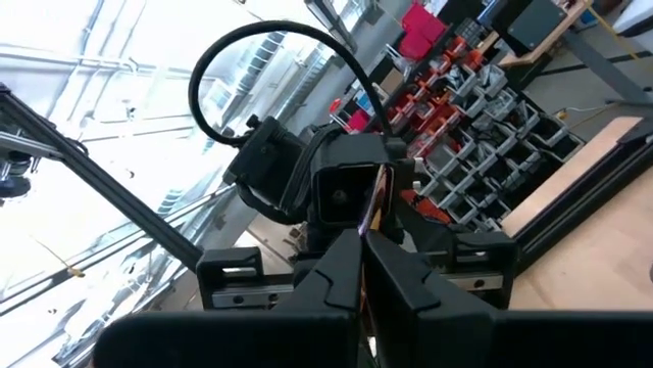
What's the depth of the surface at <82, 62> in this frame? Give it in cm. 250.5 centimetres
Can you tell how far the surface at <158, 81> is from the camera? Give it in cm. 334.7 centimetres
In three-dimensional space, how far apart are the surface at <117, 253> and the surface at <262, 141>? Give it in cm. 465.0 centimetres
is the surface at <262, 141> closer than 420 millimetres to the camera Yes
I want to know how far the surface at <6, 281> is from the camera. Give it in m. 2.966 metres
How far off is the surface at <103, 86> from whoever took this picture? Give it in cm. 282.9 centimetres
